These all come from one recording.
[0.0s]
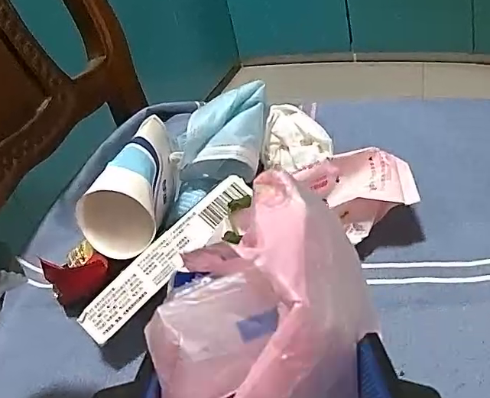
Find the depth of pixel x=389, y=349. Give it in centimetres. 23.2cm
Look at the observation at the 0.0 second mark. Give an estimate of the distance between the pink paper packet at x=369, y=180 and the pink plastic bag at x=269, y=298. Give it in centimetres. 18.8cm
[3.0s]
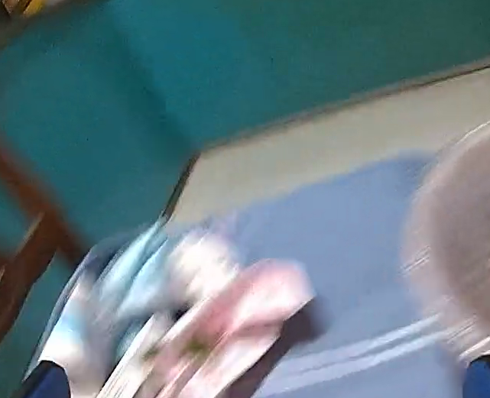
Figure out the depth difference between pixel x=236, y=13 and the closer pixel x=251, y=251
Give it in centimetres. 103.4cm
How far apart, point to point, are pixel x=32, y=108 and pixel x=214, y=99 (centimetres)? 74.5cm
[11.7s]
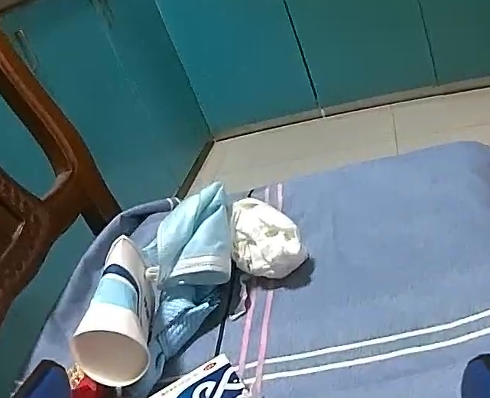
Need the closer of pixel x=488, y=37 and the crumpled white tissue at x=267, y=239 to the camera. The crumpled white tissue at x=267, y=239
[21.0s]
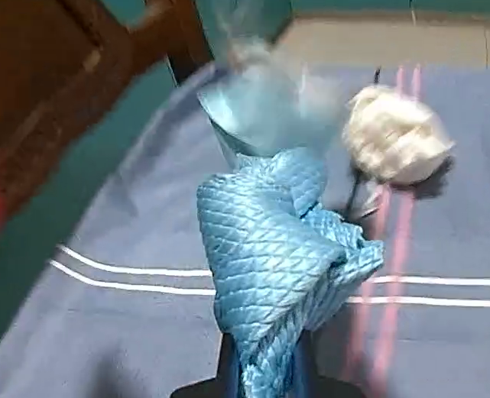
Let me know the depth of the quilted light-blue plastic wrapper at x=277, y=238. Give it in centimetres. 13.3cm
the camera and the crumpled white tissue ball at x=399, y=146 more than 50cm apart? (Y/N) N
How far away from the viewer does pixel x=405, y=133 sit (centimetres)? 27.3cm
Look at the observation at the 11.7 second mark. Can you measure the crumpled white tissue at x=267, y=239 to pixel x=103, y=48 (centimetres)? 105.8cm
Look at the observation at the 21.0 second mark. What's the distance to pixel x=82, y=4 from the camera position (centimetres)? 32.4cm
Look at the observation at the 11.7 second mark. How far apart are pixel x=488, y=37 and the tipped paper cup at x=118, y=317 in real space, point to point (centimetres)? 150.6cm
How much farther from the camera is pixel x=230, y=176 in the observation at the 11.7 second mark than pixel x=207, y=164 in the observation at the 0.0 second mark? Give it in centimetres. 120.1cm
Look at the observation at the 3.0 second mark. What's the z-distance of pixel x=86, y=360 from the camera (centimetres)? 31.5cm
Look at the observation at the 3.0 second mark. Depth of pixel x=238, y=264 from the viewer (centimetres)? 43.7cm
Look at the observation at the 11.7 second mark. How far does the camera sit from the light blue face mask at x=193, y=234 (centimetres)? 34.3cm
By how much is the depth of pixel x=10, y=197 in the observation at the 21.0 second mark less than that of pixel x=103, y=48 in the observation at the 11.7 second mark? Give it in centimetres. 94.0cm
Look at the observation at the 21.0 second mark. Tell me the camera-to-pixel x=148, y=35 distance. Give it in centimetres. 38.3cm
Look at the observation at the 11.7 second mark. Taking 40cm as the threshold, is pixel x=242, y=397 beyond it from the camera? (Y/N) N
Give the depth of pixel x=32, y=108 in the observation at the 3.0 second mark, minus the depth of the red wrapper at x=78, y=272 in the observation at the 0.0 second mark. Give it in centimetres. 78.1cm
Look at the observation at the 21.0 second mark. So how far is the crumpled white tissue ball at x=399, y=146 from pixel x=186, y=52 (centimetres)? 24.1cm
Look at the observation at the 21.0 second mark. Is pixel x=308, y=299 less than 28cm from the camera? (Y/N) Y
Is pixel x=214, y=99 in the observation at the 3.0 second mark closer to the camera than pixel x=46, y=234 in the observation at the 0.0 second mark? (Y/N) N
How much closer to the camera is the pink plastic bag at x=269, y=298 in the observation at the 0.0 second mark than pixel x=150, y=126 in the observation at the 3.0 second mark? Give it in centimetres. 147.4cm
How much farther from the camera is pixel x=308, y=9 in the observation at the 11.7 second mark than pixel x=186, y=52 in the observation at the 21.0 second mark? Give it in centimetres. 100.5cm
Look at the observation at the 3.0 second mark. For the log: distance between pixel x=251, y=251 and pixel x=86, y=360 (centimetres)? 19.1cm
